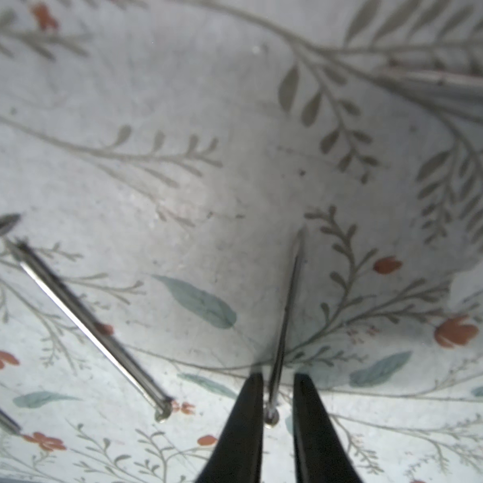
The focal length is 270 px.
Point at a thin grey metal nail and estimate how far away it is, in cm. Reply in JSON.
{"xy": [33, 265], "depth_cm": 7.4}
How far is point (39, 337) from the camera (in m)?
0.089
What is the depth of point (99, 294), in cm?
7.8
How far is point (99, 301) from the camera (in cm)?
7.9
